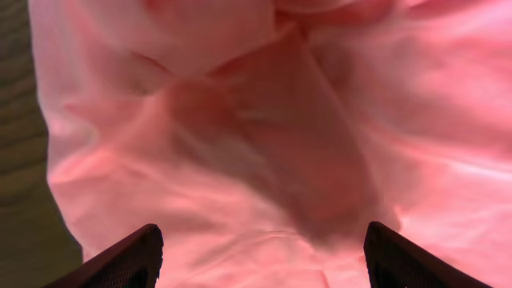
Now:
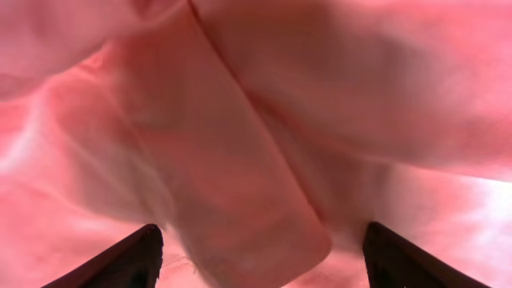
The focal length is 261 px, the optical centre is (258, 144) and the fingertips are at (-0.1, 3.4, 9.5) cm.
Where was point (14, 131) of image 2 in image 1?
[124, 121]
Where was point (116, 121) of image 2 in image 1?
[229, 115]
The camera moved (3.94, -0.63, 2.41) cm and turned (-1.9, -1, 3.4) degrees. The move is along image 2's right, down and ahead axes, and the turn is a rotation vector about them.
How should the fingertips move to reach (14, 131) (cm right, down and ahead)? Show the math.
In image 1: (124, 121)
Lens distortion: small
Without the rotation = (124, 121) rotated by (1.9, 1, -3.4) degrees = (128, 120)
Disparity in x = 128 - 14 = 114 px
Pixels from centre = 128 - 258 = -130 px
Depth = (focal length · move right - pixels from centre · move ahead) / disparity = (261 · 3.94 - (-130) · 2.41) / 114 = (1028.34 - (-313.3)) / 114 = 1341.64 / 114 = 11.8 cm
Right of the camera ≈ -11.2 cm
Down from the camera ≈ -0.6 cm
From the fingertips = (right, down, depth) - fingertips = (-11.2, -0.6, 11.8) - (-0.1, 3.4, 9.5) = (-11.1, -4.0, 2.3) cm
Between the fingers? no
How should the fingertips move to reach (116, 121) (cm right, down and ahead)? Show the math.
In image 1: (229, 115)
Lens distortion: small
Without the rotation = (229, 115) rotated by (1.9, 1, -3.4) degrees = (232, 108)
Disparity in x = 232 - 116 = 116 px
Pixels from centre = 232 - 258 = -26 px
Depth = (focal length · move right - pixels from centre · move ahead) / disparity = (261 · 3.94 - (-26) · 2.41) / 116 = (1028.34 - (-62.66)) / 116 = 1091 / 116 = 9.4 cm
Right of the camera = (x - centre x) · depth / focal length = (116 - 258) · 9.4 / 261 = -5.1 cm
Down from the camera = (y - centre y) · depth / focal length = (121 - 144) · 9.4 / 261 = -0.8 cm
From the fingertips = (right, down, depth) - fingertips = (-5.1, -0.8, 9.4) - (-0.1, 3.4, 9.5) = (-5.0, -4.2, -0.1) cm
Between the fingers? no
